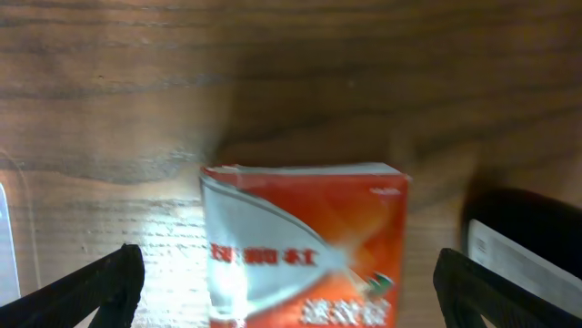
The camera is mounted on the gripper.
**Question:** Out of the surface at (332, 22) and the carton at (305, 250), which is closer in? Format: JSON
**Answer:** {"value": "carton at (305, 250)"}

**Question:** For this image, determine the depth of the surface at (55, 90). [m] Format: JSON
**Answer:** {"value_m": 0.122}

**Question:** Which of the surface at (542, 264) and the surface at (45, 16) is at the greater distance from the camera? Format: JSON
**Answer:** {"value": "surface at (45, 16)"}

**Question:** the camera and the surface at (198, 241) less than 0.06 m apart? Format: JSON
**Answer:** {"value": false}

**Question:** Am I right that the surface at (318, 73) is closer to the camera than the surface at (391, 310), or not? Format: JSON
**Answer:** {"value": false}

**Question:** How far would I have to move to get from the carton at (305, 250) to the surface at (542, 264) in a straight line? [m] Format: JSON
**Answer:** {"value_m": 0.074}

